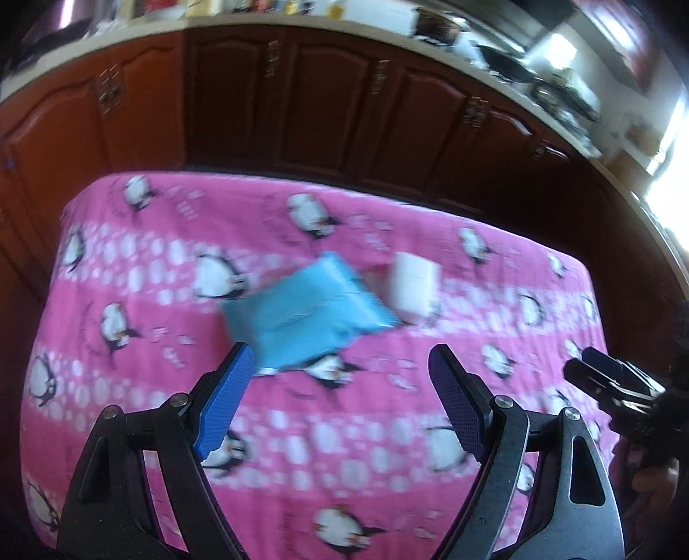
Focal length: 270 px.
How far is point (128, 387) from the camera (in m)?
0.150
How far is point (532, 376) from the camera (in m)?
0.246
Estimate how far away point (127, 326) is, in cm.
17.5
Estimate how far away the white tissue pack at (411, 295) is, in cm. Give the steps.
Real span ~ 6.6 cm
Opposite edges: (410, 323), (413, 254)
Apparent span = sqrt((413 - 410)**2 + (323 - 254)**2) = 69 px
Depth = focal length * real span / apparent span = 270 * 6.6 / 69 = 25.8 cm
